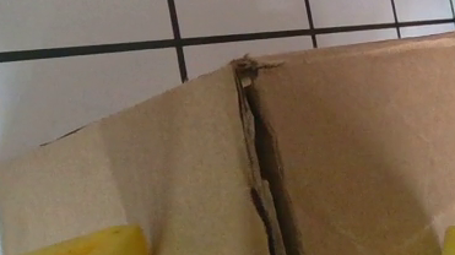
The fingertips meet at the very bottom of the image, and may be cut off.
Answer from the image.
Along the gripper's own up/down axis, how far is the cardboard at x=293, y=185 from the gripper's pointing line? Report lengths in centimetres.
A correction of 2.0cm up.
